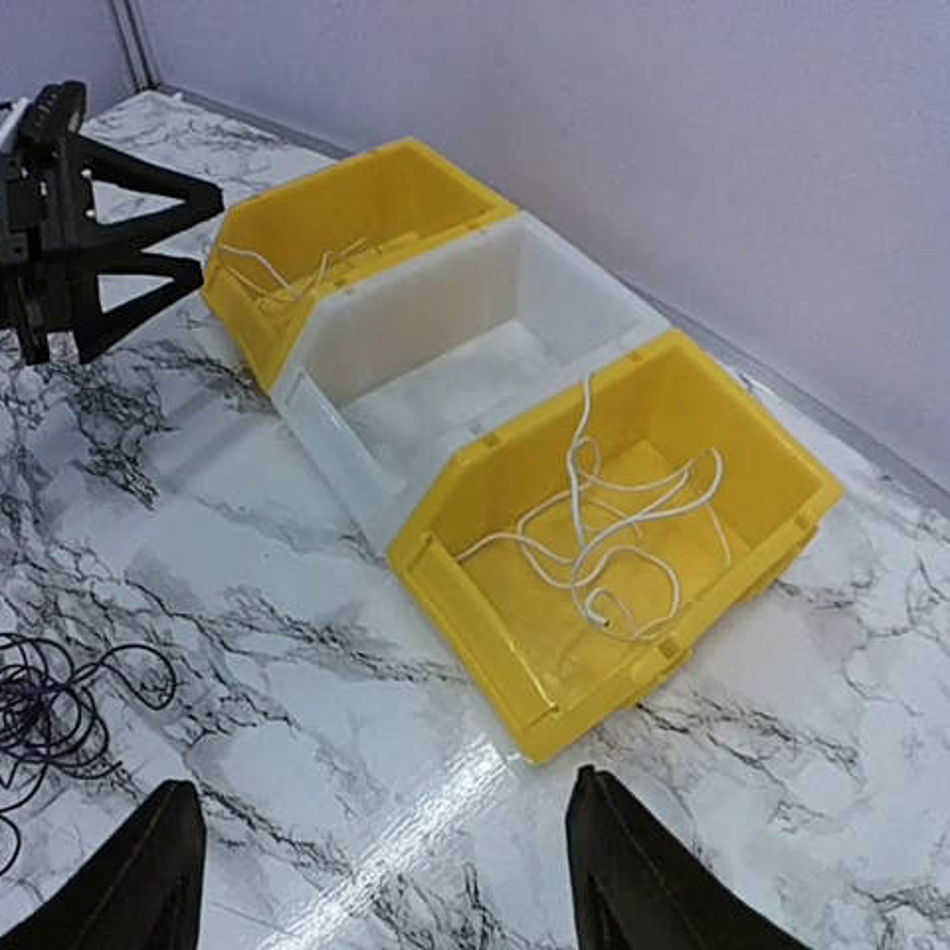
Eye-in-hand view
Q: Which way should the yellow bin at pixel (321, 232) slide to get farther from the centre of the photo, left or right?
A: left
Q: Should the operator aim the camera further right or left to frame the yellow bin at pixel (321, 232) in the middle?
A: left
